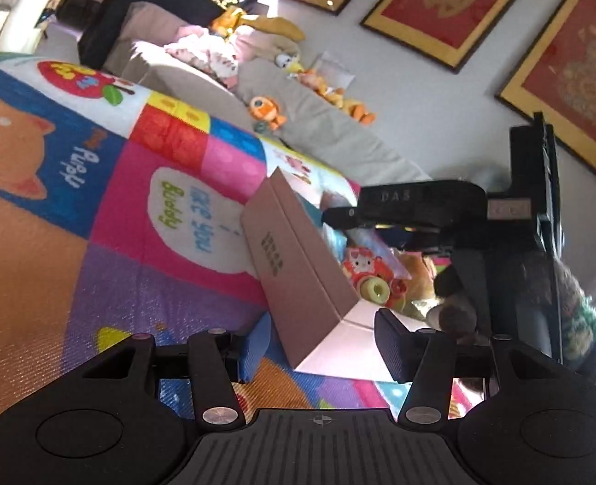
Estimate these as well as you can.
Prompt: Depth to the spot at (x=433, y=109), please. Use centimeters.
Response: ~143.6 cm

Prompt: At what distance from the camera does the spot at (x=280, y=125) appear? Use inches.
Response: ~62.3 in

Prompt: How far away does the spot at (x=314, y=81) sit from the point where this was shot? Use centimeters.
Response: ~165.6 cm

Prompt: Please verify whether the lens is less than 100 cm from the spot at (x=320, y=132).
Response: no

